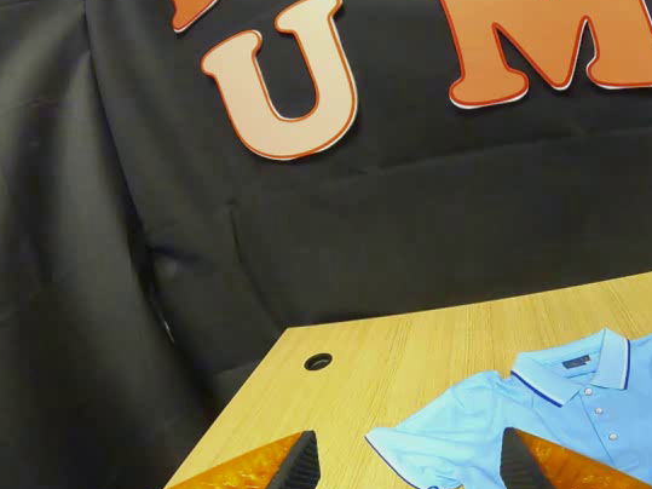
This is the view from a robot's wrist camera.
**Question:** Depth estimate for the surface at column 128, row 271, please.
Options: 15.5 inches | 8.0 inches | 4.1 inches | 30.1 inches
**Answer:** 30.1 inches

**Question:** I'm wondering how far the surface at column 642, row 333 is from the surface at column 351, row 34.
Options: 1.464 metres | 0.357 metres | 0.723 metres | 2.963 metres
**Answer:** 0.723 metres

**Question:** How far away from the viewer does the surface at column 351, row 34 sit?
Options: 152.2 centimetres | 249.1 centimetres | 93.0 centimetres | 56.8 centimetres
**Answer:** 56.8 centimetres

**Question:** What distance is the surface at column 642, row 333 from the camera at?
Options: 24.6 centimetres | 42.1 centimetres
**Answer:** 42.1 centimetres

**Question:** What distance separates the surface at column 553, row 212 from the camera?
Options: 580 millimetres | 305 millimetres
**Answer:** 580 millimetres

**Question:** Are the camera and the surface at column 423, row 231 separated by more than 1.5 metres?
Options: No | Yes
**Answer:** No

